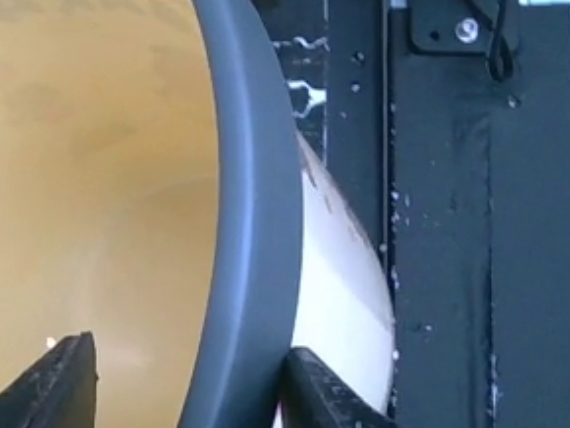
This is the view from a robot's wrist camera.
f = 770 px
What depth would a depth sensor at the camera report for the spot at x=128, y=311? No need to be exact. 28 centimeters
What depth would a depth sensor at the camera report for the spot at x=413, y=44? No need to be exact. 51 centimeters
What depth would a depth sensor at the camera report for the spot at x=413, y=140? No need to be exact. 50 centimeters
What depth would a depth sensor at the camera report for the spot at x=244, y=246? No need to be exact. 13 centimeters
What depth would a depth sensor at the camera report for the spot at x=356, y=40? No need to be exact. 52 centimeters
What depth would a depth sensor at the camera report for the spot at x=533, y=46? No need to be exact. 52 centimeters
